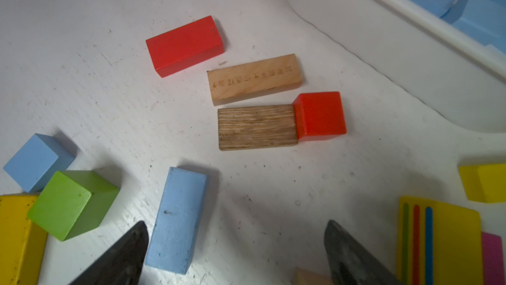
[INFO] the yellow block seen at (9, 270) depth value: 4.9 inches
[INFO] the yellow block seen at (9, 270) alignment move from the tool axis: left 5.9 inches, down 1.9 inches
